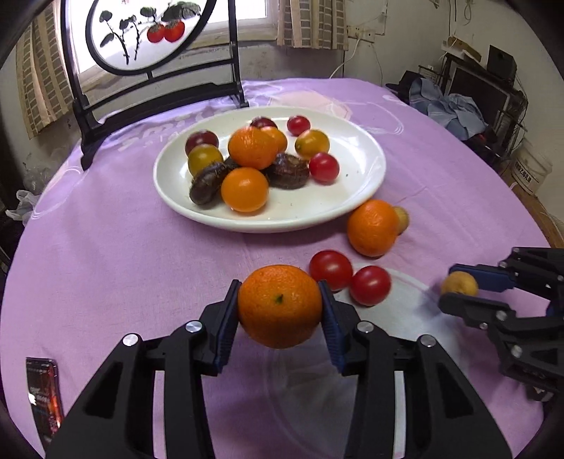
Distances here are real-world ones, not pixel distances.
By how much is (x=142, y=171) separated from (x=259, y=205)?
0.20 meters

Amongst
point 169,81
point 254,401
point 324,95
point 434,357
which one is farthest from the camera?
point 169,81

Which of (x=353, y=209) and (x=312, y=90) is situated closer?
(x=353, y=209)

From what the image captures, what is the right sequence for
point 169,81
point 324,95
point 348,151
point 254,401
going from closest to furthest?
point 254,401 < point 348,151 < point 324,95 < point 169,81

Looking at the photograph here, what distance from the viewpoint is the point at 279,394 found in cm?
10.6

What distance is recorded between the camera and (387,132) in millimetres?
305

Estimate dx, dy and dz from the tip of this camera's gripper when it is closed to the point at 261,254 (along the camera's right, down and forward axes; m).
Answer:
(-0.013, -0.018, 0.039)

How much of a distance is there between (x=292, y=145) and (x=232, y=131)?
0.09 m

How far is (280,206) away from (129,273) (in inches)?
5.91

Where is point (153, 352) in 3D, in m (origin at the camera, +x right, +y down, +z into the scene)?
(-0.049, 0.047, 0.065)

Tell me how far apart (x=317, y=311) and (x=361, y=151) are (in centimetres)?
21.1

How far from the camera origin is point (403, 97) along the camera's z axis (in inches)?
33.90

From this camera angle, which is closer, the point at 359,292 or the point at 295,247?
the point at 359,292

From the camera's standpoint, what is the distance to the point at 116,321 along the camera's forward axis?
0.419 feet

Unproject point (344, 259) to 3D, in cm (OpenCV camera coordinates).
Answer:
(4.5, 1.8, 14.1)

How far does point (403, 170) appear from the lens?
24.7 cm

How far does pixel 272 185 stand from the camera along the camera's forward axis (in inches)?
8.30

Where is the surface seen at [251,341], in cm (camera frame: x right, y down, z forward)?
(-1.8, 7.2, 12.9)

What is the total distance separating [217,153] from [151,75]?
0.30 metres

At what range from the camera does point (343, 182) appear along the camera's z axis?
21.4 cm

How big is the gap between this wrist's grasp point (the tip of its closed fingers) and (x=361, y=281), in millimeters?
54

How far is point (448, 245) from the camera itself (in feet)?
0.57

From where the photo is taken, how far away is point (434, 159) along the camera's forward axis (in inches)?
10.56

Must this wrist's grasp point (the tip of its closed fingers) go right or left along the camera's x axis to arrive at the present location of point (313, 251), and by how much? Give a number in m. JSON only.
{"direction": "right", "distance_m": 0.028}

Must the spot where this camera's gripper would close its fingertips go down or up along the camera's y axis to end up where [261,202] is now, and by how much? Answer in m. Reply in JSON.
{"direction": "up", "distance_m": 0.059}

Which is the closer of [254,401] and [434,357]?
[434,357]

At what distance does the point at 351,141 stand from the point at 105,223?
320 mm
